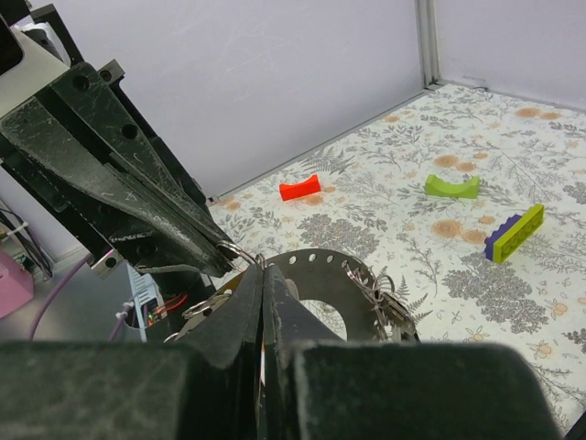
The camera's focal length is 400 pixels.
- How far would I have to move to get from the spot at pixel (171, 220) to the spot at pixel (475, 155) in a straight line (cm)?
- 66.8 cm.
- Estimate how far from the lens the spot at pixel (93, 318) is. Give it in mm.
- 644 mm.
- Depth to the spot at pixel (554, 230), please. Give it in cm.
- 53.6 cm.
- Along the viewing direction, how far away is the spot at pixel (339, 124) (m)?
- 1.002 m.
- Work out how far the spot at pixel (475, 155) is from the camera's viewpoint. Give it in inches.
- 28.1 in.
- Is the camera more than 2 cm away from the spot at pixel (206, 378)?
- Yes.
